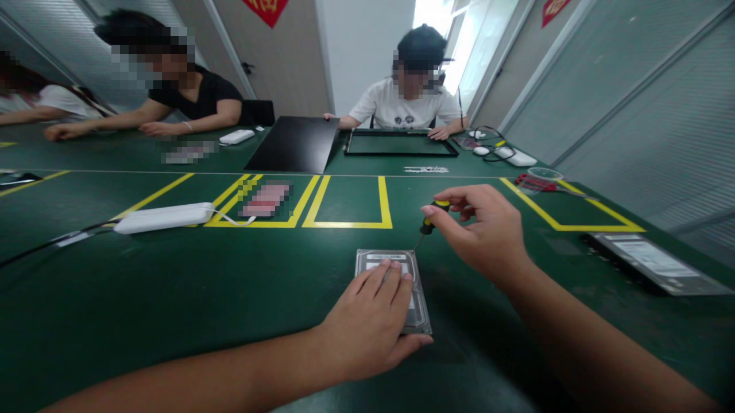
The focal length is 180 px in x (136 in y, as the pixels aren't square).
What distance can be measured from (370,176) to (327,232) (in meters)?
0.293

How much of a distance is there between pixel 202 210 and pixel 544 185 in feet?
2.845

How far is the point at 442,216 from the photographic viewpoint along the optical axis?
19.5cm

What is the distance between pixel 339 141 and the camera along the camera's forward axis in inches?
34.43

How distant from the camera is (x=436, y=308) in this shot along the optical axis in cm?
26.7

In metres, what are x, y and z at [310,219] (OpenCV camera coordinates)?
(-0.136, 0.030, 0.415)

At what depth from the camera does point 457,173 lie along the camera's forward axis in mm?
597

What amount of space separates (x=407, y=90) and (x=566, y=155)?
6.917 ft

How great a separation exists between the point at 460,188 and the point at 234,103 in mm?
1354

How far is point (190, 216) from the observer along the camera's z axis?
1.250 ft

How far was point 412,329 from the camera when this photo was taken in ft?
0.734

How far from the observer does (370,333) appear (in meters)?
0.192

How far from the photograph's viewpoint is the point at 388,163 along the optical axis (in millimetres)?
658

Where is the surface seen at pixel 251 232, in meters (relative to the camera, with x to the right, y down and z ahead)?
(-0.248, 0.067, 0.379)

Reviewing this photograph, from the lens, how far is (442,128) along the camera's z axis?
2.681ft

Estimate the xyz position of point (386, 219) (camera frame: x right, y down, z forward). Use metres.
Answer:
(0.039, 0.031, 0.417)
